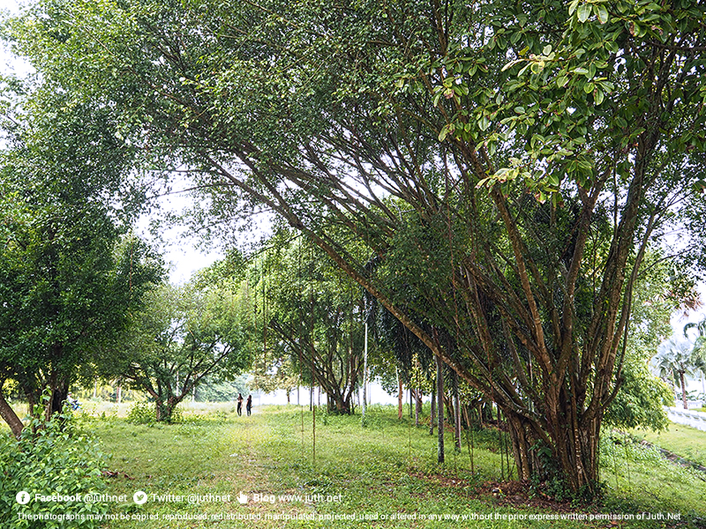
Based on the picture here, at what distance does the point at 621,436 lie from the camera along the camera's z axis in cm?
1433

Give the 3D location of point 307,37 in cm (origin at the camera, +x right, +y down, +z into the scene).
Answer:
(-53, -265, 523)

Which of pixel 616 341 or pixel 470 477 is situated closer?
pixel 616 341

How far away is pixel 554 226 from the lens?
6355 mm

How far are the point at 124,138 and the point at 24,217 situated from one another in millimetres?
2170

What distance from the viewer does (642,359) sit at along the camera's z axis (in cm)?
1216

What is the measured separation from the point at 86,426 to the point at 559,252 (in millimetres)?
13821

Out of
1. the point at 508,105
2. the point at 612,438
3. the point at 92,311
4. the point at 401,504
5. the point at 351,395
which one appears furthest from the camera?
the point at 351,395

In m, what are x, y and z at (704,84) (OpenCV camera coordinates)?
(2.19, -1.12, 2.79)

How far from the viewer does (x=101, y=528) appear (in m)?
4.92

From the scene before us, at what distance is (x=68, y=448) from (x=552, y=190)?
18.2 feet

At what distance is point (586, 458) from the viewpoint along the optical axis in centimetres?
653

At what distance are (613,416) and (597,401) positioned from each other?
19.5 ft

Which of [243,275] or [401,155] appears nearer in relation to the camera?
[401,155]

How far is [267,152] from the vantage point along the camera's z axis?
563 centimetres

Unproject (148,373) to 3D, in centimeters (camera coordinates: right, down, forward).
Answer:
(-737, 393, 1617)

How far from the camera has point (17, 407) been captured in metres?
18.5

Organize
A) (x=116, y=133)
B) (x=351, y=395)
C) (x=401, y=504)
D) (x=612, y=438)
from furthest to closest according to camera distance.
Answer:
(x=351, y=395), (x=612, y=438), (x=401, y=504), (x=116, y=133)

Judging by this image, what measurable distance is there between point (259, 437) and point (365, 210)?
831 cm

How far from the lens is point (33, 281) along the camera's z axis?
7090 mm

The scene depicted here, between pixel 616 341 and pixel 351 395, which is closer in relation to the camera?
pixel 616 341

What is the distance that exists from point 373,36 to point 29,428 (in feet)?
19.2

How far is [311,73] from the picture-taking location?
501 centimetres
